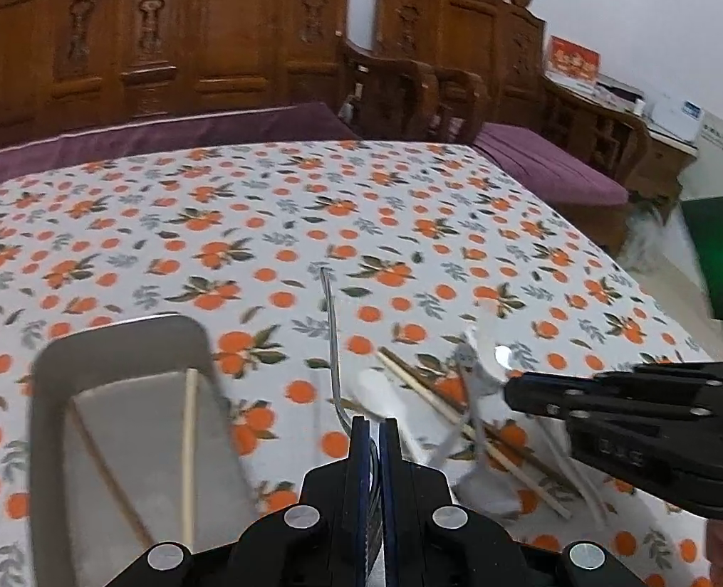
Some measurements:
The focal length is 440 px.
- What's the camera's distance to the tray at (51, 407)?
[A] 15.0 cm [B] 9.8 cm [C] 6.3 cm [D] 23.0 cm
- [D] 23.0 cm
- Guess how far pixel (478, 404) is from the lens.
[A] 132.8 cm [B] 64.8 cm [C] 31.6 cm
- [C] 31.6 cm
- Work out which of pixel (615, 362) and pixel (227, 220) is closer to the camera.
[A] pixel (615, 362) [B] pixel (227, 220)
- [A] pixel (615, 362)
